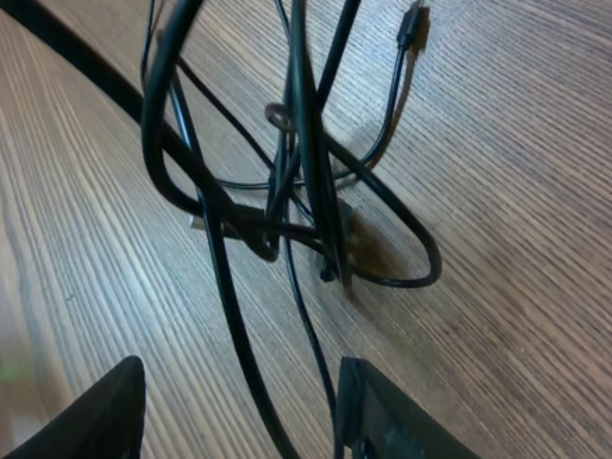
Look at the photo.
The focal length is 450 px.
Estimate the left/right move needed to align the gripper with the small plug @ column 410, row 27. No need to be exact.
8 centimetres right.
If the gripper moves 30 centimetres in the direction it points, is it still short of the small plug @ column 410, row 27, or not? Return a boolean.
False
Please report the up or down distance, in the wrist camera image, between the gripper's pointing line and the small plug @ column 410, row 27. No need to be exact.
6 centimetres up.
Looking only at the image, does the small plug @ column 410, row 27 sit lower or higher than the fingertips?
Higher.
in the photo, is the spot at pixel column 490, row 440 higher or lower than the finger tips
Lower.
